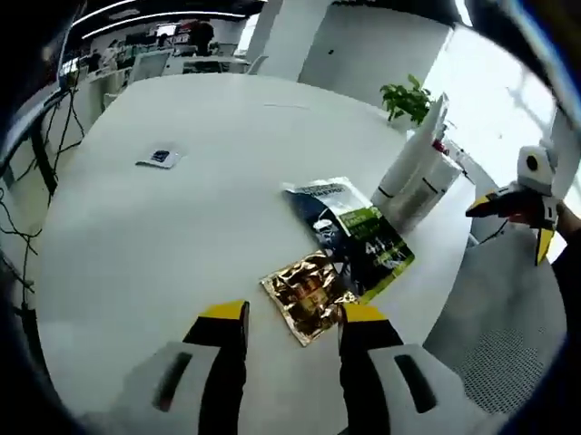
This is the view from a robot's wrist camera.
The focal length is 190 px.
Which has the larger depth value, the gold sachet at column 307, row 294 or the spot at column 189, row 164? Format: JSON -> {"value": "spot at column 189, row 164"}
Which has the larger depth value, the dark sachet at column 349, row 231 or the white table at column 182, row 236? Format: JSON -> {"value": "dark sachet"}
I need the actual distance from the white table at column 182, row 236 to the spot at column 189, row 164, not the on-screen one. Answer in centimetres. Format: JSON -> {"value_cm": 11.0}
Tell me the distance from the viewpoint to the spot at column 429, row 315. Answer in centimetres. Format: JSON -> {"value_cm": 15.8}
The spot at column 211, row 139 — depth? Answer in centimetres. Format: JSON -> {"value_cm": 26.4}
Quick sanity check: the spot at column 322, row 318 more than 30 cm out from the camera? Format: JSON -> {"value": false}
